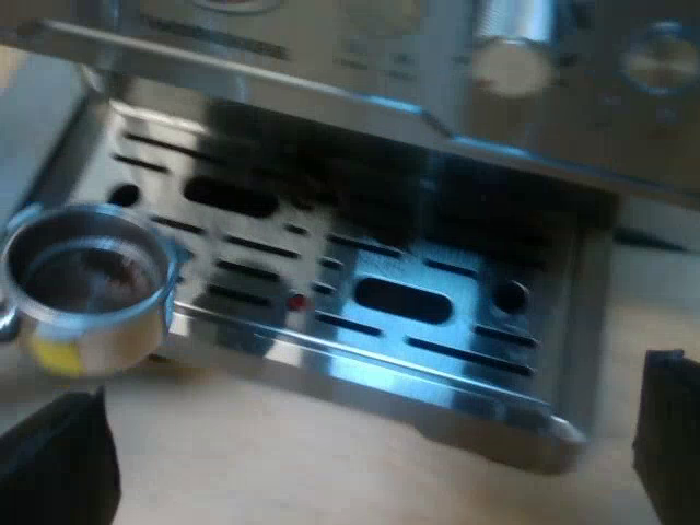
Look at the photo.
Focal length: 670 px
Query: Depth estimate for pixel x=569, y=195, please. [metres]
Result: 0.374 metres
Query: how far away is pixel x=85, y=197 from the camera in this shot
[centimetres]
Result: 37.9 centimetres
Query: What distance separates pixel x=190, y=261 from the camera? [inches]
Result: 14.4 inches
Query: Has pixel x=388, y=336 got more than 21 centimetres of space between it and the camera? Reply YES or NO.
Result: YES
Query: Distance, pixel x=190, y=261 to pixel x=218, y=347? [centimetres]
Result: 5.0 centimetres
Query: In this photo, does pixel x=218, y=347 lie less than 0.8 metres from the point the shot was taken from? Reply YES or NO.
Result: YES
